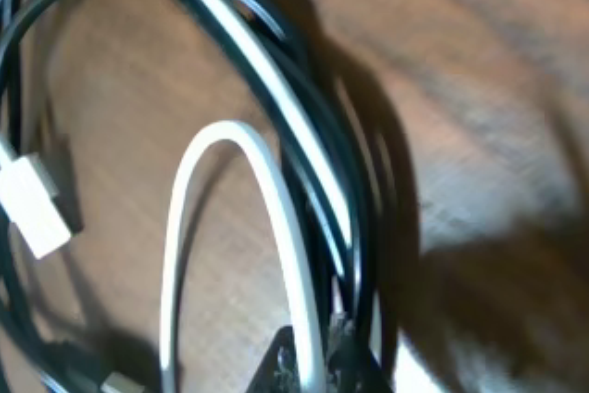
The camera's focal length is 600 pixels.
Prompt: To push the white plug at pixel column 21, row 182 off the farther of the photo's left and right edges, which side of it do I poke, left or right?
Response: Left

Prompt: Sorting detections by x ascending, would the white plug come after or before an object sitting exactly at the image centre?
Response: Before

